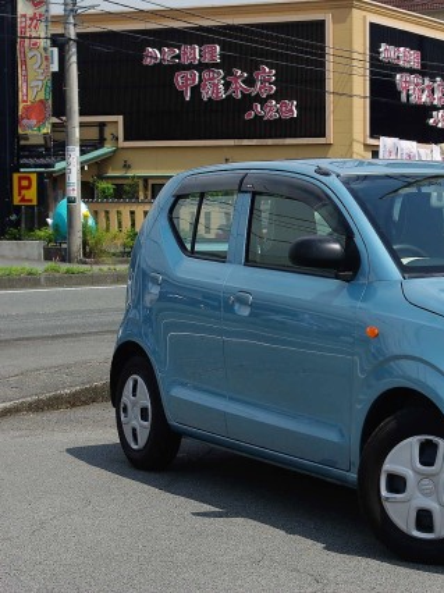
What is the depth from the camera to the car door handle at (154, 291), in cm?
717.1
